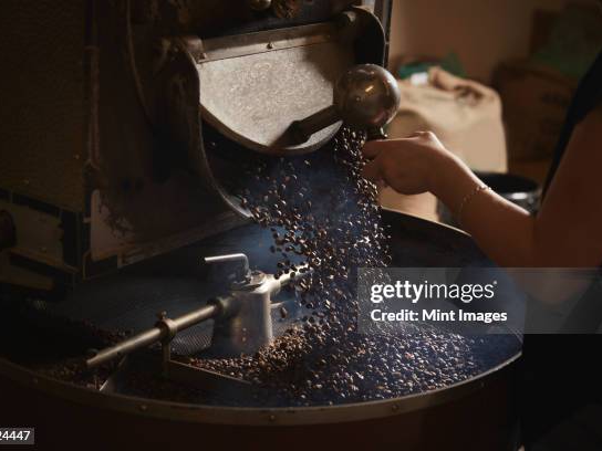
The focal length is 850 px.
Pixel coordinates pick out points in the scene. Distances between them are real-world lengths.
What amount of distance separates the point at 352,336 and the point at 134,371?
1.02ft

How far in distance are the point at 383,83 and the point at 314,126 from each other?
12 cm

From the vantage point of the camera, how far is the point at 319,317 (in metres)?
1.27

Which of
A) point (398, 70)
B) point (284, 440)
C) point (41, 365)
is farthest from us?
point (398, 70)

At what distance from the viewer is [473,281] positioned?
1496 millimetres

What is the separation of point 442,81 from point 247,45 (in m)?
2.32

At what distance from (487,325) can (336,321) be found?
31cm

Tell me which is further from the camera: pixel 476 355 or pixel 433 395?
pixel 476 355

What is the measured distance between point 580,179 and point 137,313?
2.45 ft

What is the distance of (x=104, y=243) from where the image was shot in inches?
40.3

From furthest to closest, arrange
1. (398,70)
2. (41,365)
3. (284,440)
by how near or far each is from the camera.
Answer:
(398,70) → (41,365) → (284,440)

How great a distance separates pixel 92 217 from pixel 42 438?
10.7 inches

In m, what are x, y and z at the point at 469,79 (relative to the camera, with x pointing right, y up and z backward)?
(0.79, 0.68, -3.98)

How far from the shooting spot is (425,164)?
1.09 metres

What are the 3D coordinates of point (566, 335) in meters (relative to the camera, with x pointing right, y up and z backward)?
(0.34, -0.14, -1.11)

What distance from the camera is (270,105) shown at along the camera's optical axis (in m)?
1.11

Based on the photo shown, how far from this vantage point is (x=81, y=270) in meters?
1.01

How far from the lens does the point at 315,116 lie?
1094 mm

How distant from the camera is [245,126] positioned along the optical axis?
1059 mm

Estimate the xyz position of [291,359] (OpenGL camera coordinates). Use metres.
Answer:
(-0.01, -0.19, -1.20)

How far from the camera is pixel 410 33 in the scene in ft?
11.7

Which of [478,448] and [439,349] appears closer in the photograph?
[478,448]

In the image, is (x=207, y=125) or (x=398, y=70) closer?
(x=207, y=125)
